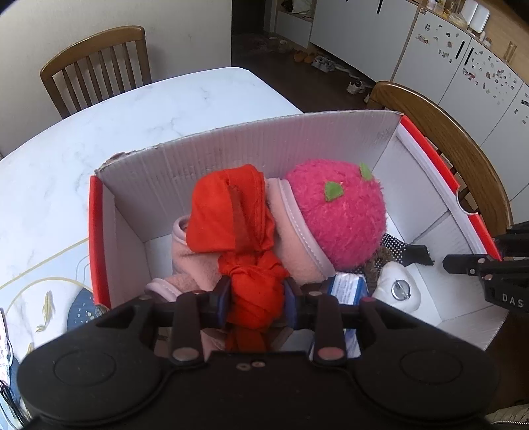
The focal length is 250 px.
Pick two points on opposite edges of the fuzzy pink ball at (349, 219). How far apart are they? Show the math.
True span ≈ 8.4 cm
Edges: (322, 159), (368, 259)
Span in pixels = √((368 - 322)² + (259 - 159)²) = 110 px
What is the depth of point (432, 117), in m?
0.381
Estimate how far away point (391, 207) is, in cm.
24.8
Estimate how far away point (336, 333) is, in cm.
7.2
